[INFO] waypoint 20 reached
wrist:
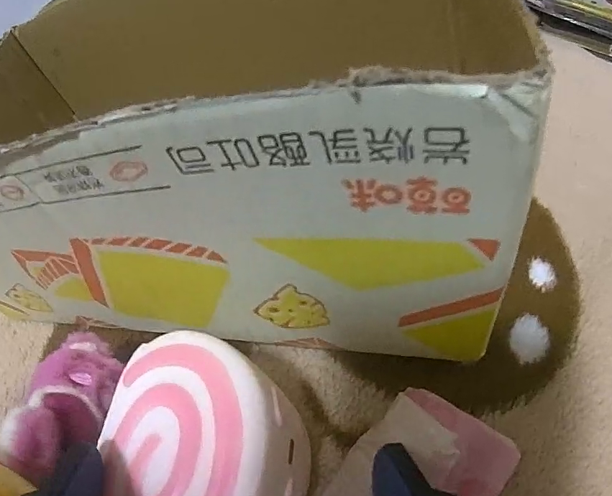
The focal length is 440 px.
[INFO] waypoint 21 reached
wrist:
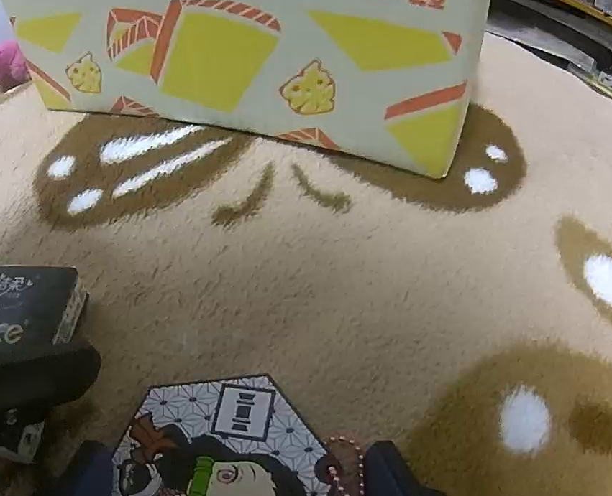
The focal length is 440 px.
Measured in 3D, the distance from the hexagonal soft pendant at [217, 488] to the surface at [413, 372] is 0.070 m.
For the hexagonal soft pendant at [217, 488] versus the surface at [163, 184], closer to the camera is the hexagonal soft pendant at [217, 488].
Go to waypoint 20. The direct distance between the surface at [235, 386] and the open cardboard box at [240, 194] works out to 0.050 m.
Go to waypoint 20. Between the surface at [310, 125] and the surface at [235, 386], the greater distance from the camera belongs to the surface at [235, 386].
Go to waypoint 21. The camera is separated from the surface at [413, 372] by 0.134 m.
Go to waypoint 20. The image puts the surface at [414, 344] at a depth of 0.141 m.
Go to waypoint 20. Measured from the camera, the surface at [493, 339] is 0.152 m away.
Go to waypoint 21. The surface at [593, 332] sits 0.147 m from the camera.
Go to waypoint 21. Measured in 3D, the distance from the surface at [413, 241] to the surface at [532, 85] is 0.226 m.
